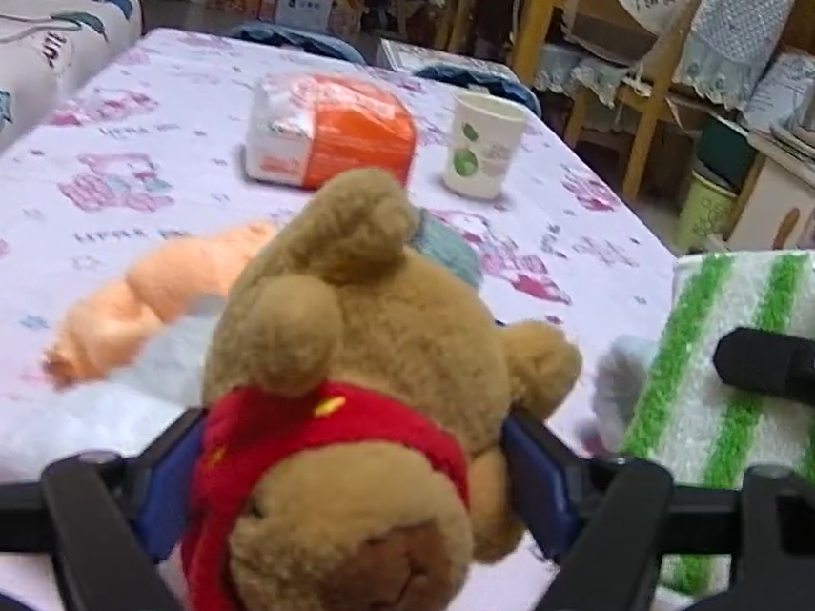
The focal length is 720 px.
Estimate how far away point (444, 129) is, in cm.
74.2
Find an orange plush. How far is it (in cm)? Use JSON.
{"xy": [108, 326], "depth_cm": 25.2}
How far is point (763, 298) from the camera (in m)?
0.20
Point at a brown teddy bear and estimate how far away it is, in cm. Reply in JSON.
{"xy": [362, 386], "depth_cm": 11.7}
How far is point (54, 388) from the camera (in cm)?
25.9
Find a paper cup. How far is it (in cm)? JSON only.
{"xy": [489, 123], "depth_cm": 54.4}
